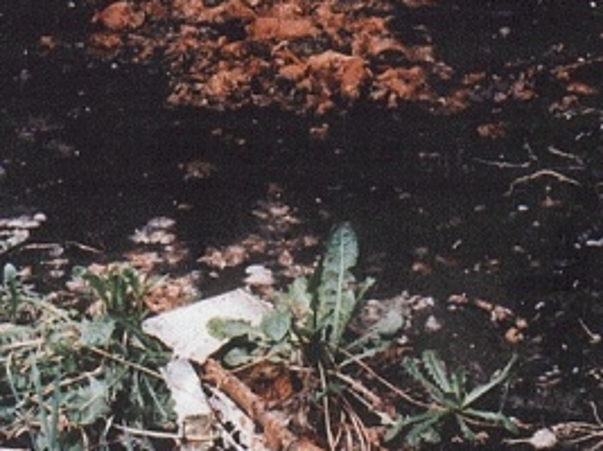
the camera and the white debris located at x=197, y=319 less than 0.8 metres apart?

No

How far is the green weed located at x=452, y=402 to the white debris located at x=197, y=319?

0.28 metres

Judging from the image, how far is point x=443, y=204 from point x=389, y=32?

0.36 metres

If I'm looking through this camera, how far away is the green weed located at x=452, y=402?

1.64 metres

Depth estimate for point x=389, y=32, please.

2.18 metres

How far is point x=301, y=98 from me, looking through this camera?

2.08 metres

